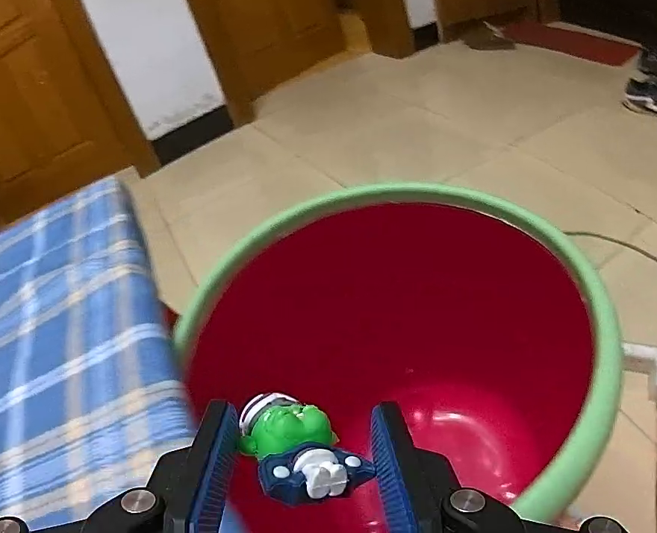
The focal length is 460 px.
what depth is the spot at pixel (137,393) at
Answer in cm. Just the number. 20.8
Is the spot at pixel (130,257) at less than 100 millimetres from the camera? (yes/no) no
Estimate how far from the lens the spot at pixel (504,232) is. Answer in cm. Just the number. 26.7
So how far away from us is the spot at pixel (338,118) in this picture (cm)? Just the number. 170.0
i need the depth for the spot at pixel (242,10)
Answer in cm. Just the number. 187.4
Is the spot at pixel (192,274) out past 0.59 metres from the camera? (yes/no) yes
